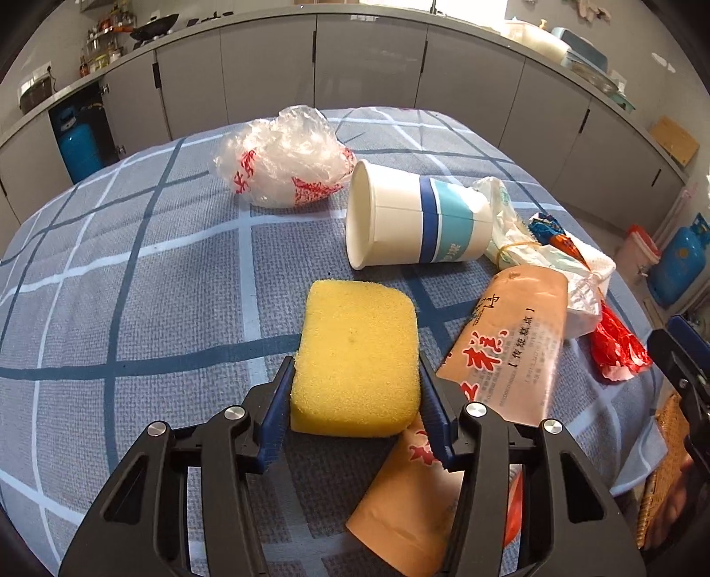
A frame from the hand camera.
**Question:** Would moving the yellow sponge at 356,381 rightward in the camera view bring it horizontally closer to the tan snack wrapper at 504,355?
[a] no [b] yes
**Answer:** b

**Question:** Is the tan snack wrapper at 504,355 lost if only the left half of the frame is kept?
[a] yes [b] no
**Answer:** a

